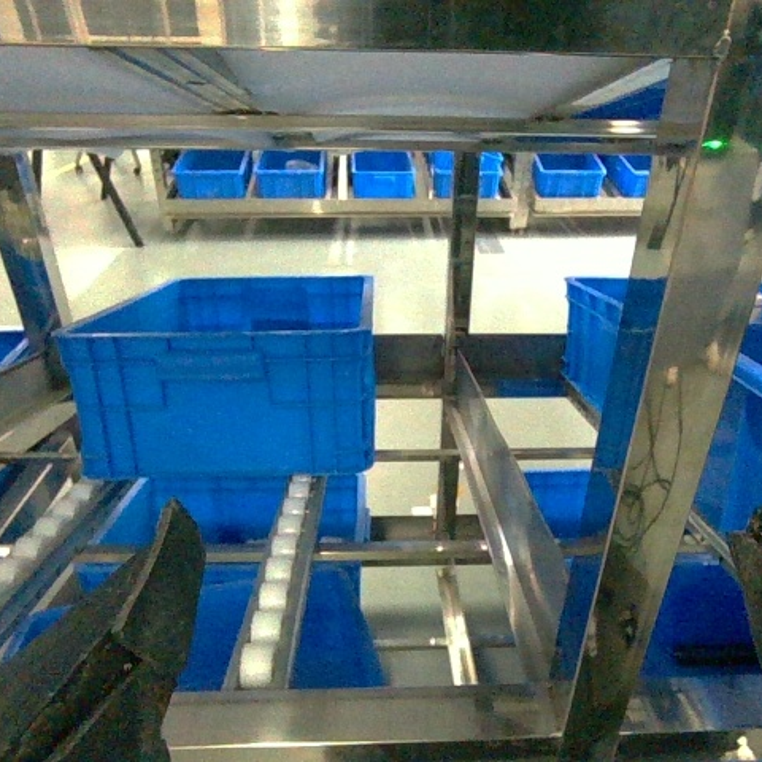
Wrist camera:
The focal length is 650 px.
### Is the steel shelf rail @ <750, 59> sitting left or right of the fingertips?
Right

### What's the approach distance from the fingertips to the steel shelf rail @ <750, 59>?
Roughly 6.2 inches

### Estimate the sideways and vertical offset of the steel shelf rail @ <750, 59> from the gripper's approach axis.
Right: 3.9 inches, up: 2.3 inches

